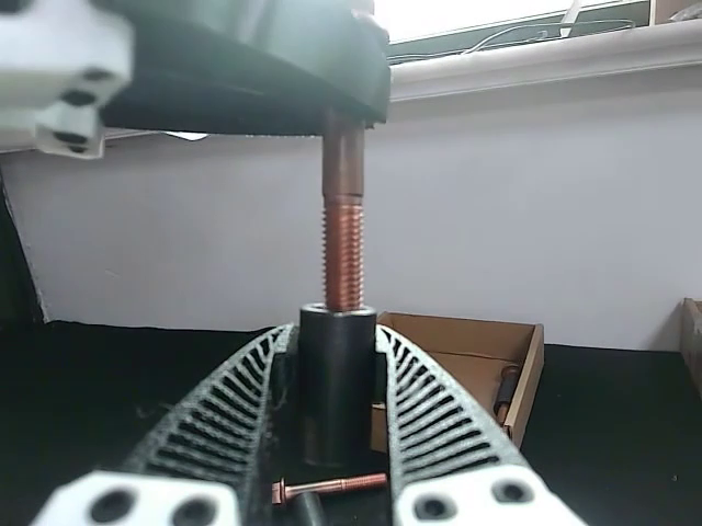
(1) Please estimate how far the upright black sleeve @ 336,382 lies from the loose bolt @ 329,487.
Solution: Looks like 10.0 inches.
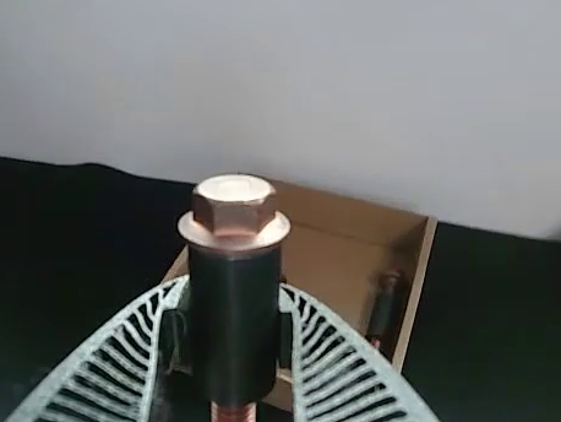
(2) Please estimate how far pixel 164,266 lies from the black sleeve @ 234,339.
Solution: Looks like 13.2 inches.
